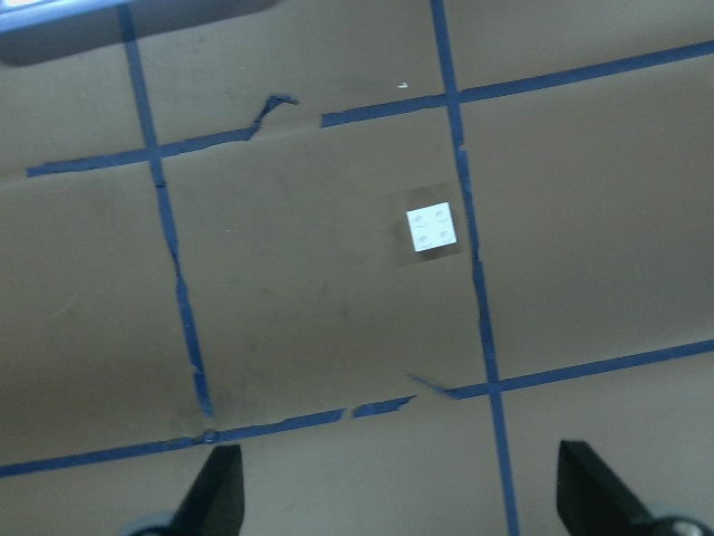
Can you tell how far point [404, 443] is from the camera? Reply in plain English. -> Somewhere near 0.432 m.
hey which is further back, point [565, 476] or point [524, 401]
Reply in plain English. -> Point [524, 401] is deeper.
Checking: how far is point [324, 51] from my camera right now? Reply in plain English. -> Close to 0.400 m.
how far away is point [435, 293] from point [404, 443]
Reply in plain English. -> Roughly 0.130 m in a straight line.
